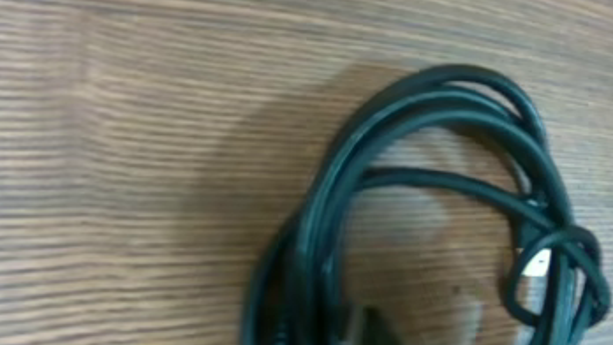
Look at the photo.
Find the distance between the point at (309,333) and the camera.
15.6 centimetres
Find the distance between the point at (529,67) and the camera.
22.1 centimetres
Find the distance between the point at (191,23) and the camera.
16.1 centimetres
